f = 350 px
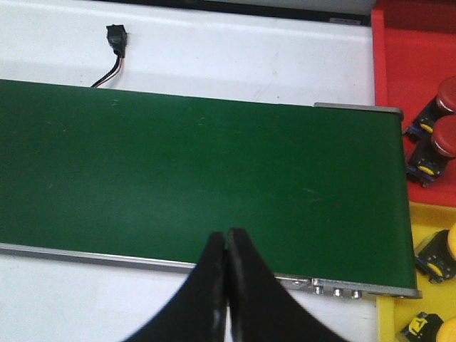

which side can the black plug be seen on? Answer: left
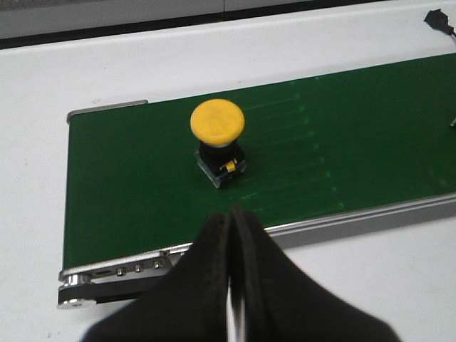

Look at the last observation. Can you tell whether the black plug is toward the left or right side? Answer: right
